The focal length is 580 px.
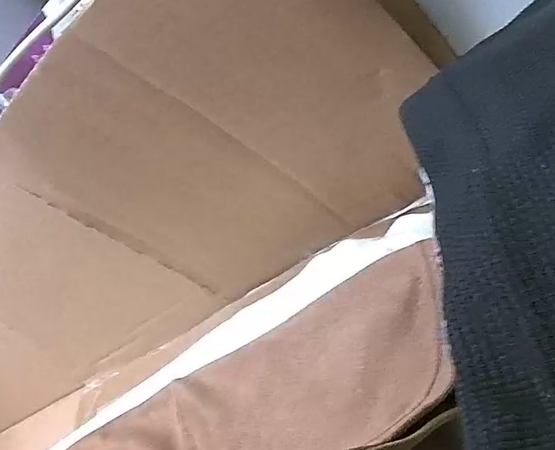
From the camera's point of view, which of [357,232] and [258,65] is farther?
[357,232]

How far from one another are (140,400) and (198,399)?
0.296ft

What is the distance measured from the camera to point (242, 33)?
0.268 metres

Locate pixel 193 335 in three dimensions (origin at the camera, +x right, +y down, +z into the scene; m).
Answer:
(-0.064, 0.082, 0.441)

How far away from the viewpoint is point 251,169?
13.08 inches

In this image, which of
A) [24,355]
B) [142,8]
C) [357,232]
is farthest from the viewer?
[24,355]

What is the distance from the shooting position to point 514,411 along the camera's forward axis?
93 mm

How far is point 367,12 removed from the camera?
25.4 centimetres

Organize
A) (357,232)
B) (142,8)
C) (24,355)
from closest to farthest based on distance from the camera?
(142,8), (357,232), (24,355)

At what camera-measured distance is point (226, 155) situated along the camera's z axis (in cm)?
32.5

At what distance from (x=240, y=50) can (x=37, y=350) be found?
36.9 centimetres

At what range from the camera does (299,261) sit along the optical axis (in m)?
0.390

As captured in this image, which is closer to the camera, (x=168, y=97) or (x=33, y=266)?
(x=168, y=97)

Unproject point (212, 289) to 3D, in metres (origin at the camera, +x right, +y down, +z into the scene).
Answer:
(-0.046, 0.045, 0.417)

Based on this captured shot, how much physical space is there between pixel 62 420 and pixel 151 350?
148 millimetres

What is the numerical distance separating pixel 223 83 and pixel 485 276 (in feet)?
0.658

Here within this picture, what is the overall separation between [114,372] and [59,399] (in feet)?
0.373

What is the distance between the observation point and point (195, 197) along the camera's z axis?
0.352 metres

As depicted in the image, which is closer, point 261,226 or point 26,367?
point 261,226

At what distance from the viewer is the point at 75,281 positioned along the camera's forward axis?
428 mm

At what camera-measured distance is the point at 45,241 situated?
396mm

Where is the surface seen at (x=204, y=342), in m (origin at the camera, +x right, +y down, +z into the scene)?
(-0.049, 0.077, 0.390)

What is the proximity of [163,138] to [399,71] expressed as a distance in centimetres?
12.8
